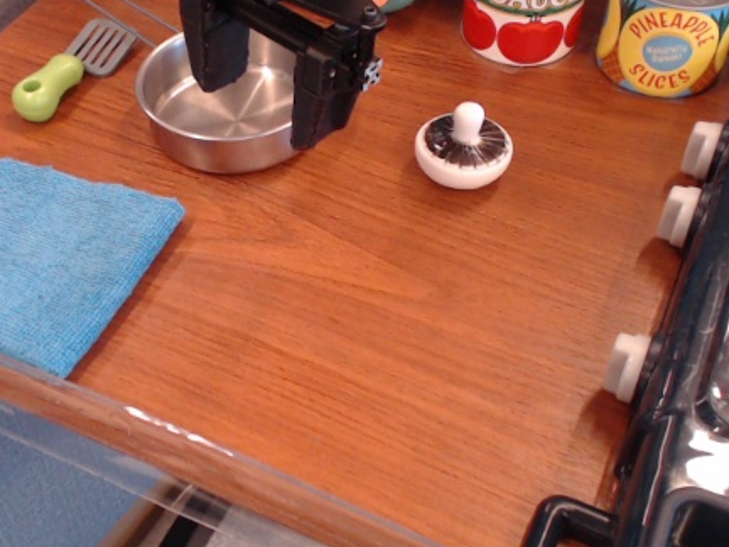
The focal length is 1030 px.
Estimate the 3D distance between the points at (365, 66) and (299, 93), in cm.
3.0
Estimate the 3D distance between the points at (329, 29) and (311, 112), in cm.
3.3
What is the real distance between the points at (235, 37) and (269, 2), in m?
0.035
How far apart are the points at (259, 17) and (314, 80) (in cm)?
4.0
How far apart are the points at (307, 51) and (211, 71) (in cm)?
6.9
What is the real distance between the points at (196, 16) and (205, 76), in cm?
2.9
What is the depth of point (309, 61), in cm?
37.6
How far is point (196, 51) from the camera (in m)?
0.423
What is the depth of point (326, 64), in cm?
37.2
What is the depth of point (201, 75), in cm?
43.0
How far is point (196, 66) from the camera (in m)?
0.429
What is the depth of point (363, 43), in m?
0.369
